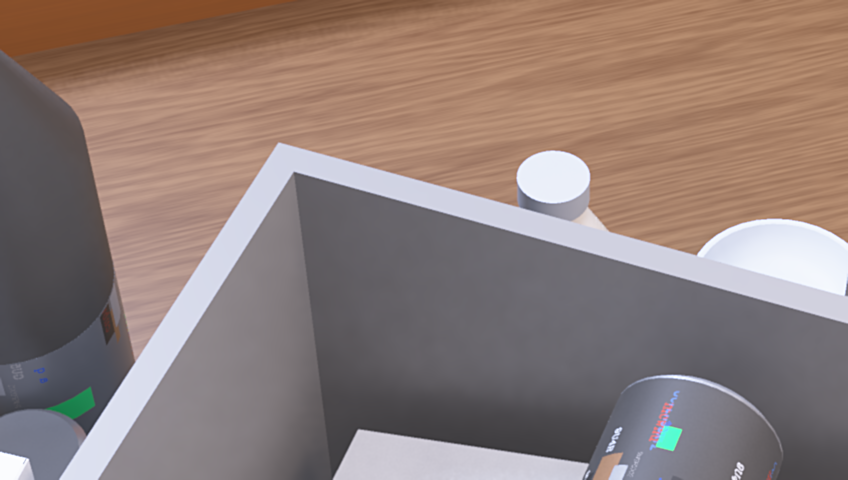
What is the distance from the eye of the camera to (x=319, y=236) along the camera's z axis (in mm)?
872

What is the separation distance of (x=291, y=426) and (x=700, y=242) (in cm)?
28.5

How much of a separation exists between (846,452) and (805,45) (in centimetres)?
42.5

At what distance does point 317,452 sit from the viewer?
0.97 m

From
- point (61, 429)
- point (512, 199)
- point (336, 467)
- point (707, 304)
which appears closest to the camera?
point (707, 304)

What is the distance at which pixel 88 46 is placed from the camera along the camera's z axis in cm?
123.7

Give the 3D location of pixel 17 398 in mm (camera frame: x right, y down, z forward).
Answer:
(-168, 66, 889)

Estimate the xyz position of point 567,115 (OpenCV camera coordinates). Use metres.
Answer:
(0.079, -0.069, 1.181)

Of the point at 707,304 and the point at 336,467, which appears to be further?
the point at 336,467

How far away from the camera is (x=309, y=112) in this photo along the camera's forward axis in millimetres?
1192

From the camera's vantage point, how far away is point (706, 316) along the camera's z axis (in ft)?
2.67

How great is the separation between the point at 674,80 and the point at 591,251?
40.2 centimetres

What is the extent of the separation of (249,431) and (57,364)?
84 mm

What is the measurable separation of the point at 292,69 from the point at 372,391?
12.95 inches

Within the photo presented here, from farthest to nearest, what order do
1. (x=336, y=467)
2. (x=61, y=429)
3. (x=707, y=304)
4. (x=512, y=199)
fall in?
(x=512, y=199)
(x=336, y=467)
(x=61, y=429)
(x=707, y=304)

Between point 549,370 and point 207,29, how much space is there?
44.4cm

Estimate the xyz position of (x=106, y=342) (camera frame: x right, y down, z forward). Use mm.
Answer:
(-133, 43, 902)

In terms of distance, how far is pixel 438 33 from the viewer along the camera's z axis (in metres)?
1.23

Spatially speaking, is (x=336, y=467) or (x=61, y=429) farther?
(x=336, y=467)

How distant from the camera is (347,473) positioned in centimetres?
91.1

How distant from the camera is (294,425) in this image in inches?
36.60

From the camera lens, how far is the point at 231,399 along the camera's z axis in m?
0.85

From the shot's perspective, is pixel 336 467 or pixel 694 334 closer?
pixel 694 334
